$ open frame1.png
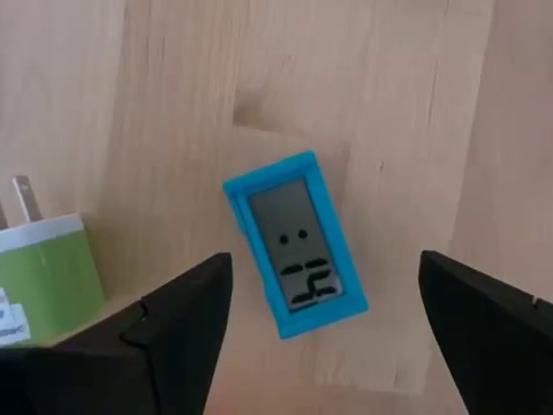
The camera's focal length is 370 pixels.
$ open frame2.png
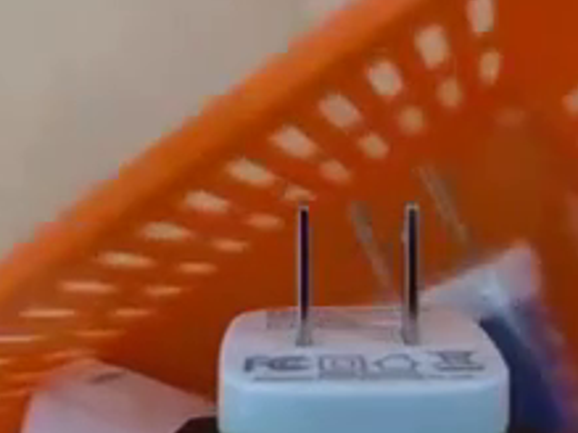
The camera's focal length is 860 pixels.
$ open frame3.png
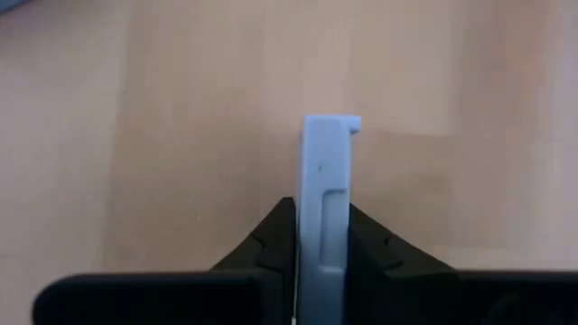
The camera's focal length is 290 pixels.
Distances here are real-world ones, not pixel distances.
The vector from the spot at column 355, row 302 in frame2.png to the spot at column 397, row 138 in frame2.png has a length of 3.1 cm.
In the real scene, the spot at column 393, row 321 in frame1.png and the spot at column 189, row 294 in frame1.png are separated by 10.1 cm, point to point.
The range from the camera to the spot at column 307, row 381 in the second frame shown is 8.5 cm.
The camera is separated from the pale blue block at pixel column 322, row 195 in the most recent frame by 8.0 cm.
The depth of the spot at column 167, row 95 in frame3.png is 11.4 cm.
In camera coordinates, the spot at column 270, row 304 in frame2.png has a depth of 15.4 cm.
